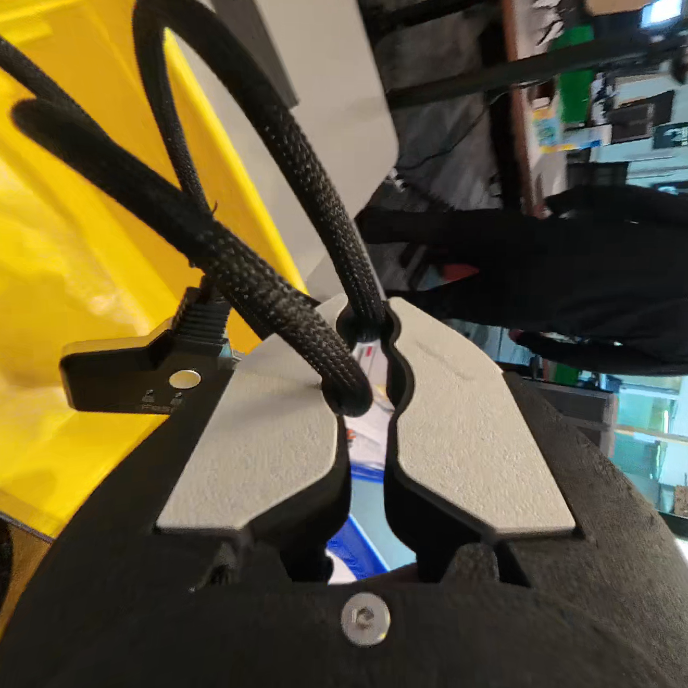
Quick check: how far is the surface at (458, 30) from the surface at (477, 518)?

3.296 metres.

Tell me how far into the scene the surface at (586, 137) sits, measured from the camera.

1.767 metres.

which one closer to camera, the surface at (458, 30) or the surface at (477, 518)?

The surface at (477, 518).

